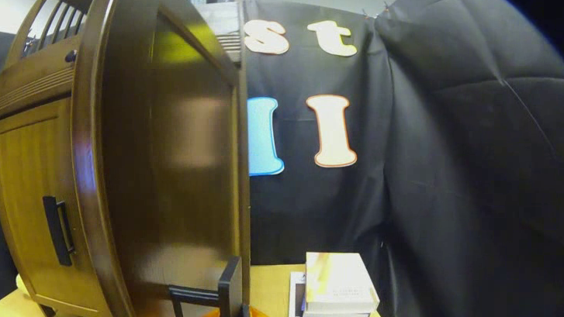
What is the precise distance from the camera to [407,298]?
2.270 feet

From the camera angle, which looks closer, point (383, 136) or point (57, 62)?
point (57, 62)

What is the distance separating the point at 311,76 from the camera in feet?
3.073

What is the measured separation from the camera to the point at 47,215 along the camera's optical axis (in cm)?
26.0

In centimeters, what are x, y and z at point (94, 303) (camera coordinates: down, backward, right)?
(31.8, -30.6, -37.2)

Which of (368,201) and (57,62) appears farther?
(368,201)

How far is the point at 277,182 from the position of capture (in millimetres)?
865

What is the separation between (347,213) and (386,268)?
0.314 m

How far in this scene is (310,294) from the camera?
0.467 metres

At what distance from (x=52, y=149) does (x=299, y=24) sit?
1073mm

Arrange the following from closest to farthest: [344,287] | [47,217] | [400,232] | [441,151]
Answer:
[47,217] < [344,287] < [441,151] < [400,232]

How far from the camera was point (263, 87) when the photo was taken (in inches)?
35.22

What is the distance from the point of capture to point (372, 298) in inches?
16.91

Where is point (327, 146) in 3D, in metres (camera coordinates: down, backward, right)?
(-0.052, -0.909, 0.170)

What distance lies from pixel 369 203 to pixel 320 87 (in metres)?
0.547

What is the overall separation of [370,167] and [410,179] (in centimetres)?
17.7

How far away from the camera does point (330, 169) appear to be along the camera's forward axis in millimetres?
909

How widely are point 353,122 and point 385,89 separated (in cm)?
24.3

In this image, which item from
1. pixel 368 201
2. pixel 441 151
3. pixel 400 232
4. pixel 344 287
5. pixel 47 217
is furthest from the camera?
pixel 368 201

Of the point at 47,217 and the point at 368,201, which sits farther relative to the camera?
the point at 368,201

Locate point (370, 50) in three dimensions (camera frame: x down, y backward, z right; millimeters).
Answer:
(-582, -1006, 427)

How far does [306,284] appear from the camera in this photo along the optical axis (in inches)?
20.25

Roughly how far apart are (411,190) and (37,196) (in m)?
1.053
